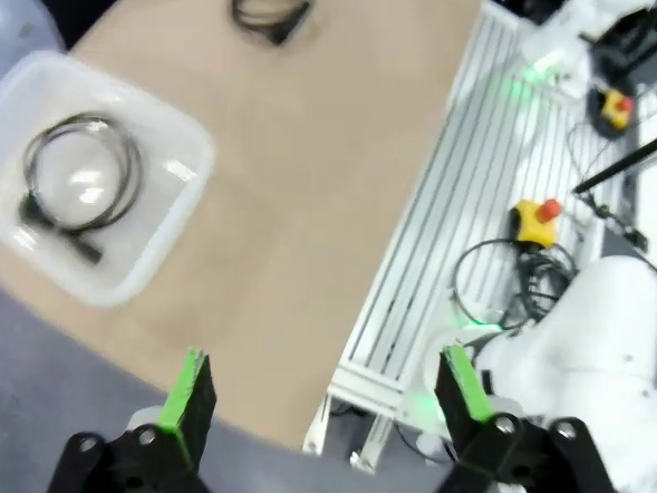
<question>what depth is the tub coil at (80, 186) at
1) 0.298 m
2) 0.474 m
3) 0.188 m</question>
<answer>2</answer>
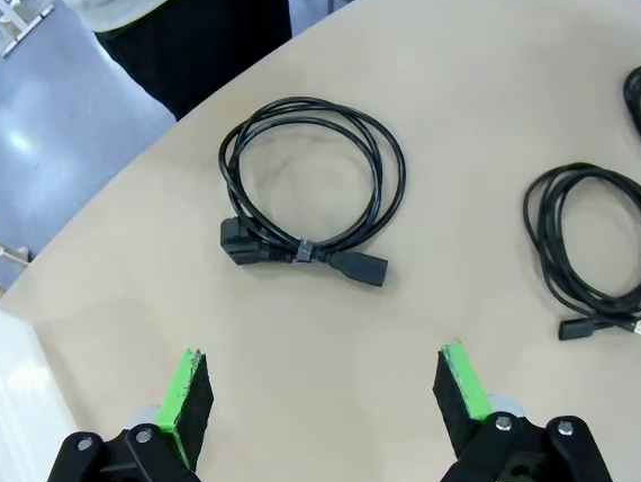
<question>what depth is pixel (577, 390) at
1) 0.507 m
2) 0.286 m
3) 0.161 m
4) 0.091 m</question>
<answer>2</answer>
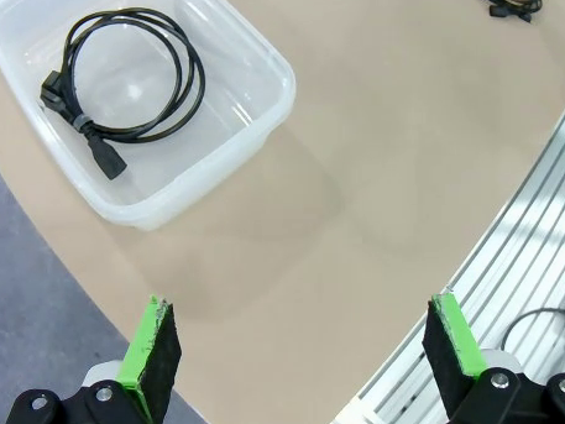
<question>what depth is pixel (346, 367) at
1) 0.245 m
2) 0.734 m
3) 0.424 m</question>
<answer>3</answer>
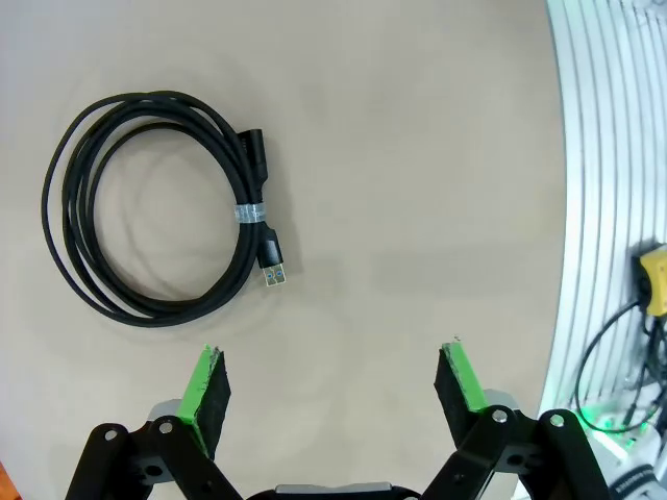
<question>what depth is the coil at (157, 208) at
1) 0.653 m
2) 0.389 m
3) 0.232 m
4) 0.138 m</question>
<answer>3</answer>
